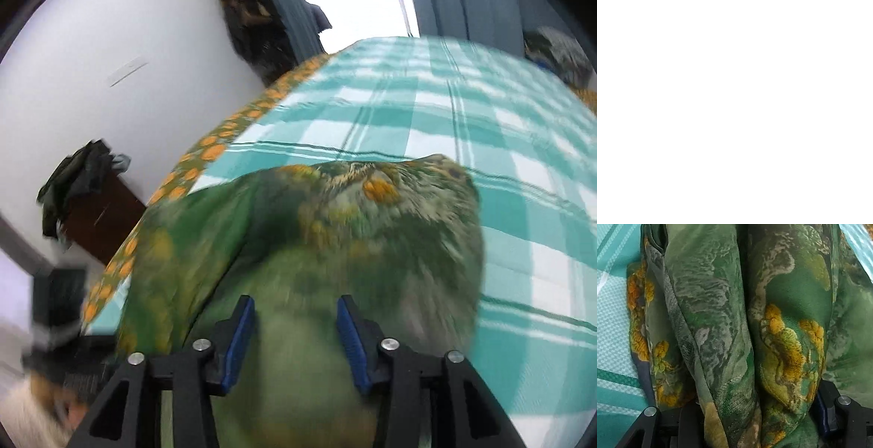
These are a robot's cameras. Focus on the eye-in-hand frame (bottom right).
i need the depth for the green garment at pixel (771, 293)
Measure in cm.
Approximately 6.9 cm.
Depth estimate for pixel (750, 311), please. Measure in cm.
Estimated at 7.4 cm.
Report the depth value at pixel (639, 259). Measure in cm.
Depth: 12.2 cm.
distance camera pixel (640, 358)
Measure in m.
Pixel (640, 358) sits about 0.104 m away.
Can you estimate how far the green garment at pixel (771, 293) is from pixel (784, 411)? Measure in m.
It comes to 0.050 m.
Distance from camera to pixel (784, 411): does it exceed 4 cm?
yep
